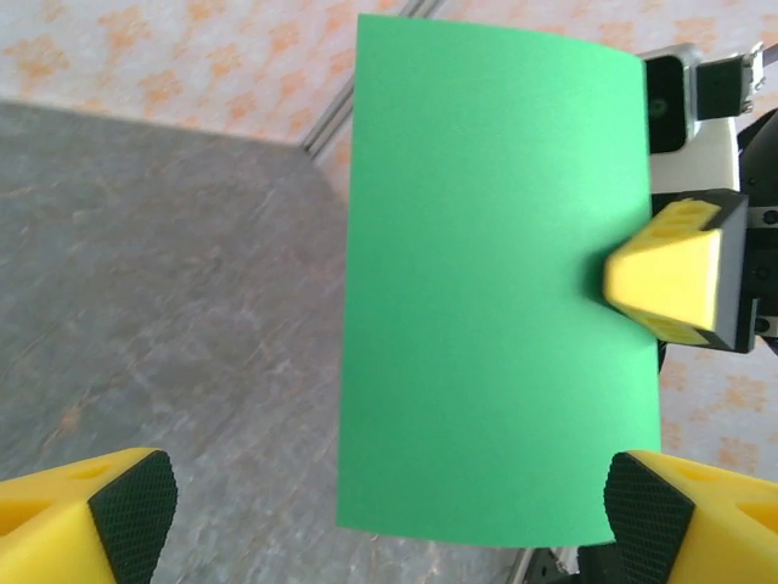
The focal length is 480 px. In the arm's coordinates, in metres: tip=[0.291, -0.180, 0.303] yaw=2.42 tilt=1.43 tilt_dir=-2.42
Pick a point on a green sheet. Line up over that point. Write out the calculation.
Green sheet: pixel (499, 386)
Spot straight below the gripper: below the image
Offset right in the image ≈ 0.056 m
Offset up in the image ≈ 0.060 m
Image right, in the arm's axes = (cos(yaw), sin(yaw)) = (cos(2.42), sin(2.42)) = (-0.751, 0.661)
Image up, in the arm's axes = (-sin(yaw), cos(yaw)) = (-0.661, -0.751)
Move = offset right × image right + offset up × image up = 0.056 × (-0.751, 0.661) + 0.060 × (-0.661, -0.751) = (-0.082, -0.008) m
New position = tip + move = (0.291, -0.180) + (-0.082, -0.008) = (0.209, -0.188) m
Distance to move = √((-0.082)² + (-0.008)²) = 0.082 m
Already lined up (within 0.02 m)? 0.082 ≥ 0.02, so no
